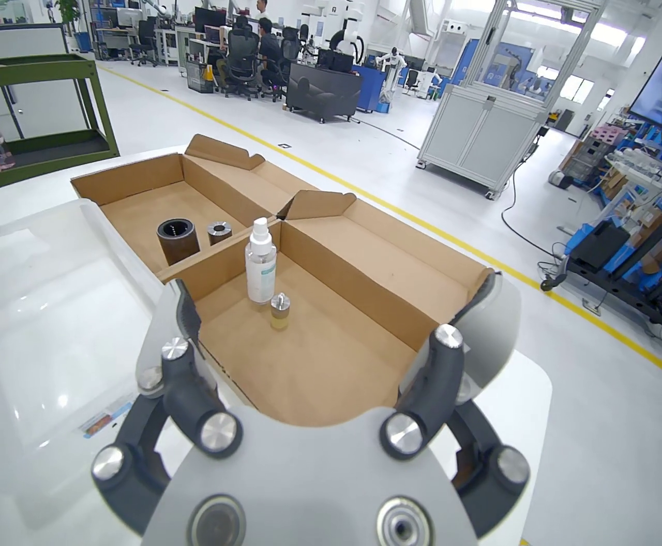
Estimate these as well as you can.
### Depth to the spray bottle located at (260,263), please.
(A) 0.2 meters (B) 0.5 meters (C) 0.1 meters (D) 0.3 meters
D

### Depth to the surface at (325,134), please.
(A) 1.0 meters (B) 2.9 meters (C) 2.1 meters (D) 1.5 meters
B

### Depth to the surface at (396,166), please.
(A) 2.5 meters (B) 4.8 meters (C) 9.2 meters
A

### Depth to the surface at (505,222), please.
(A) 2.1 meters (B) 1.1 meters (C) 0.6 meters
A

